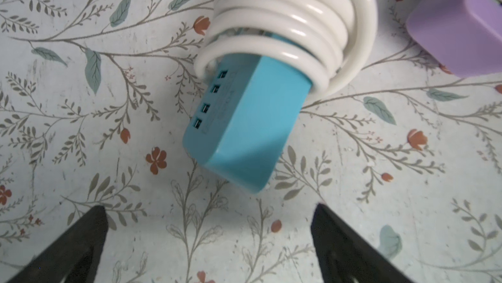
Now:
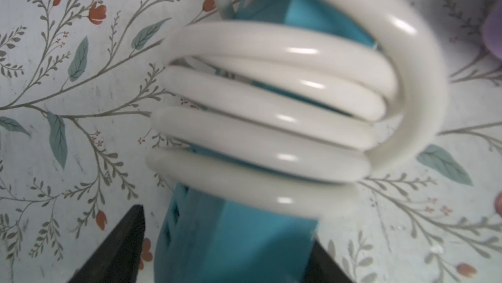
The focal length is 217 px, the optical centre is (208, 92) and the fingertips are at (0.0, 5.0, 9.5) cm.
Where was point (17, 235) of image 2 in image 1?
[42, 144]
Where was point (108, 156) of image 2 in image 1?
[137, 87]
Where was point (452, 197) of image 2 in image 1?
[383, 131]
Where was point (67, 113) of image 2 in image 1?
[105, 51]
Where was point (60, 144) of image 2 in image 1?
[94, 74]
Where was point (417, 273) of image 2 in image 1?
[357, 178]
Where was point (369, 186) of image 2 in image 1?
[333, 121]
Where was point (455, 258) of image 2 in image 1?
[381, 170]
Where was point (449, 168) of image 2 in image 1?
[383, 113]
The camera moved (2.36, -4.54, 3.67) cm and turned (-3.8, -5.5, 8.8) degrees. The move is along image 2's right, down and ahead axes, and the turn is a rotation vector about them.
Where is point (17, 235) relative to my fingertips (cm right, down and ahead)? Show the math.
Same point in image 1: (42, 144)
Lens distortion: small
Without the rotation = (42, 144) rotated by (3.8, 5.5, -8.8) degrees = (83, 148)
Shift in y = 148 - 235 = -87 px
Pixels from centre = 148 - 92 = 56 px
Depth = (focal length * move down - pixels from centre * move ahead) / shift = (217 * (-4.54) - 56 * 3.67) / (-87) = (-985.18 - 205.52) / (-87) = -1190.7 / (-87) = 13.7 cm
Right of the camera ~ -12.1 cm
Down from the camera ~ 8.4 cm
Offset = (right, down, depth) - fingertips = (-12.1, 8.4, 13.7) - (0.0, 5.0, 9.5) = (-12.1, 3.4, 4.2) cm
Would closing now pinch that exact spot? no
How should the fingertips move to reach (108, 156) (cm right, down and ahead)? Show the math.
Same point in image 1: (137, 87)
Lens distortion: small
Without the rotation = (137, 87) rotated by (3.8, 5.5, -8.8) degrees = (158, 82)
Shift in y = 82 - 156 = -74 px
Pixels from centre = 82 - 92 = -10 px
Depth = (focal length * move down - pixels from centre * move ahead) / shift = (217 * (-4.54) - (-10) * 3.67) / (-74) = (-985.18 - (-36.7)) / (-74) = -948.48 / (-74) = 12.8 cm
Right of the camera ~ -5.9 cm
Down from the camera ~ 3.5 cm
Offset = (right, down, depth) - fingertips = (-5.9, 3.5, 12.8) - (0.0, 5.0, 9.5) = (-5.9, -1.5, 3.3) cm
Would closing now pinch that exact spot? no
